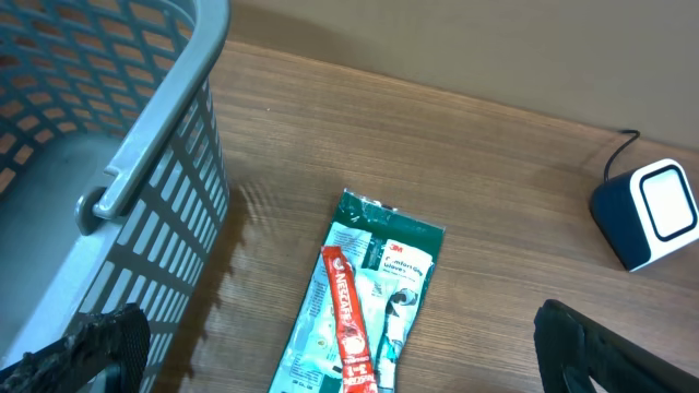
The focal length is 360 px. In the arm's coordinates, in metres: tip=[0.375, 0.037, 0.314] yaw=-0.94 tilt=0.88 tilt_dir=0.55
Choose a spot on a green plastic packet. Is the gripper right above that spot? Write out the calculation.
Green plastic packet: at (389, 243)
Going straight down, the gripper lands at: (321, 345)
Error right in the image ≈ 0.079 m
Error up in the image ≈ 0.116 m
Image right, in the arm's axes = (cos(yaw), sin(yaw)) = (cos(-0.94), sin(-0.94)) = (0.590, -0.808)
Image up, in the arm's axes = (-sin(yaw), cos(yaw)) = (0.808, 0.590)
Move = error right × image right + error up × image up = 0.079 × (0.590, -0.808) + 0.116 × (0.808, 0.590) = (0.140, 0.005) m
New position = tip + move = (0.375, 0.037) + (0.140, 0.005) = (0.515, 0.042) m
Distance to move = √(0.140² + 0.005²) = 0.140 m
Lined up (within 0.02 m)? 0.140 ≥ 0.02, so no
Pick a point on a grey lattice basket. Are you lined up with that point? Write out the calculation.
Grey lattice basket: at (115, 186)
Going straight down, the gripper lands at: (321, 345)
Error right in the image ≈ -0.096 m
Error up in the image ≈ 0.057 m
Image right, in the arm's axes = (cos(yaw), sin(yaw)) = (cos(-0.94), sin(-0.94)) = (0.590, -0.808)
Image up, in the arm's axes = (-sin(yaw), cos(yaw)) = (0.808, 0.590)
Move = error right × image right + error up × image up = -0.096 × (0.590, -0.808) + 0.057 × (0.808, 0.590) = (-0.011, 0.111) m
New position = tip + move = (0.375, 0.037) + (-0.011, 0.111) = (0.364, 0.148) m
Distance to move = √((-0.011)² + 0.111²) = 0.112 m
Lined up (within 0.02 m)? 0.112 ≥ 0.02, so no
